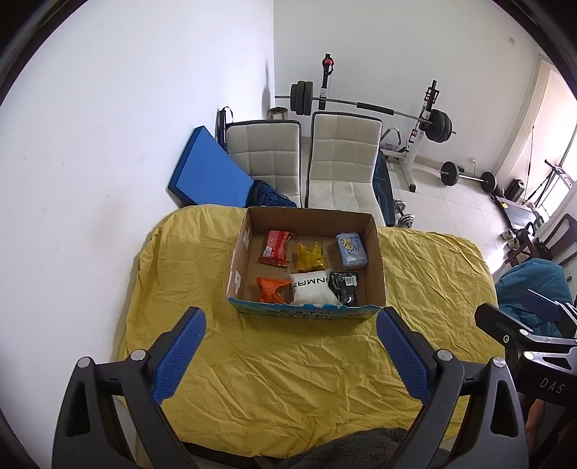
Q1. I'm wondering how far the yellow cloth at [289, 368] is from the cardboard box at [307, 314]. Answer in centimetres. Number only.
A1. 13.0

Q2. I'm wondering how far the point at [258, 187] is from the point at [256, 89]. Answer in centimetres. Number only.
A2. 90.0

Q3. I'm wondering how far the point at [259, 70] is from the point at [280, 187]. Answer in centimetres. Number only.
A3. 100.8

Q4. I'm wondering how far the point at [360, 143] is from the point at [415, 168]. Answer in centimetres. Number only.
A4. 153.6

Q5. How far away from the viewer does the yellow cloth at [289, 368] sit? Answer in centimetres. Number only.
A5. 43.0

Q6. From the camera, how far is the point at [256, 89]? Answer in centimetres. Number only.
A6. 131.2

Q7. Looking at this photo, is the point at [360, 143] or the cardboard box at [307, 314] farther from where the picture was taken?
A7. point at [360, 143]

